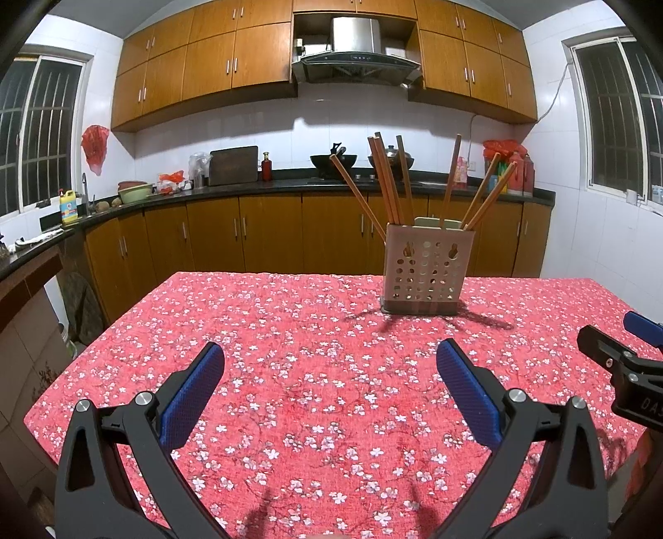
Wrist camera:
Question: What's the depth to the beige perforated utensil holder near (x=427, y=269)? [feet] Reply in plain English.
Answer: It's about 1.2 ft away.

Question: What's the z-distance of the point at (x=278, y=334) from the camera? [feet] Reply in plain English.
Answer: About 1.1 ft.

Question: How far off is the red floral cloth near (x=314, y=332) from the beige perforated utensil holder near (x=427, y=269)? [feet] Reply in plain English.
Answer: 0.6 ft

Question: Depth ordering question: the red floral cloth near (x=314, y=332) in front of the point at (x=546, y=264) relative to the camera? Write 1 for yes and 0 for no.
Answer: 1

